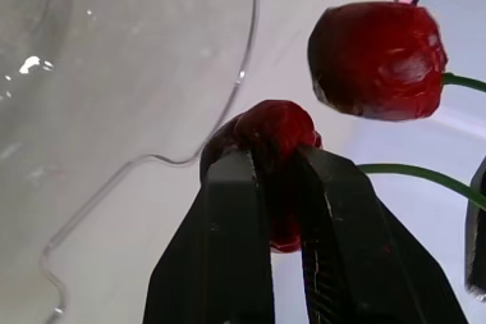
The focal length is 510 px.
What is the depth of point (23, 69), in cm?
18.5
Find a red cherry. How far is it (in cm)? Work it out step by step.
Position in the image: (376, 55)
Endpoints: (308, 61), (446, 61)
Apparent size = 446 - 308 = 138 px
Real size ≈ 2.8 cm
Distance = focal length × real size / apparent size = 510 × 2.8 / 138 = 10.3 cm
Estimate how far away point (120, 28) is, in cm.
22.3
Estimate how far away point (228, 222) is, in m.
0.07
